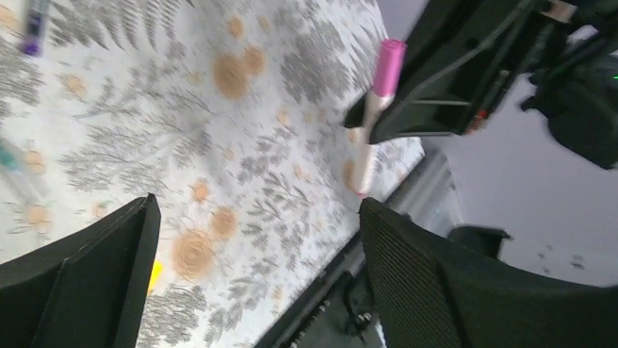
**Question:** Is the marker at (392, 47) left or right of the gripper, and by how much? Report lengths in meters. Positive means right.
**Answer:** 0.069

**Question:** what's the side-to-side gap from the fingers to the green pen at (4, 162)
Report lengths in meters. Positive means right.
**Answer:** -0.157

